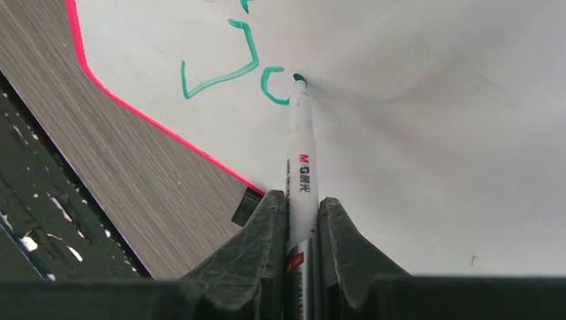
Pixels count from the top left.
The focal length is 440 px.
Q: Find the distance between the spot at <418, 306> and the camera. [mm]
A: 33 millimeters
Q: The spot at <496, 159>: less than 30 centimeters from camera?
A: yep
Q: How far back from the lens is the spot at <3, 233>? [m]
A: 0.326 meters
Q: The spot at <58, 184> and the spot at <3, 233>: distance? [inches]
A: 2.2 inches
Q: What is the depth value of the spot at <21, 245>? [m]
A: 0.328 meters
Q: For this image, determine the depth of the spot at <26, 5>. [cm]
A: 29.2 centimeters
